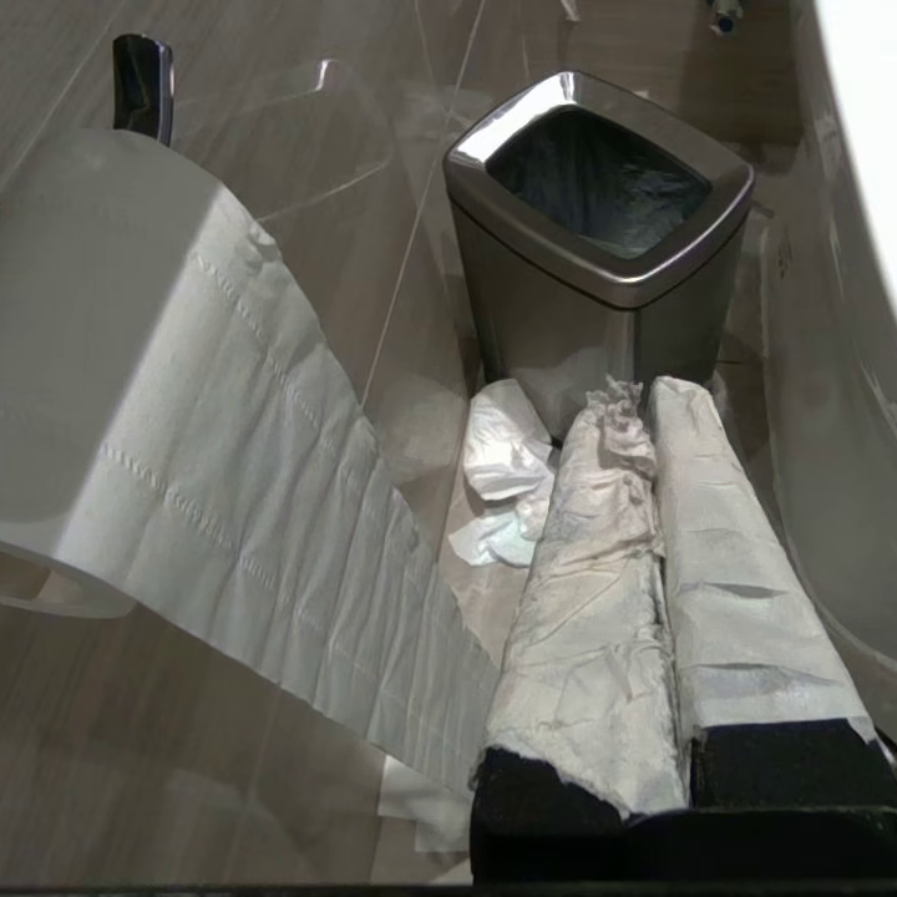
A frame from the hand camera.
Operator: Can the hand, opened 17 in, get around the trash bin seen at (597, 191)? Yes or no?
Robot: Yes.
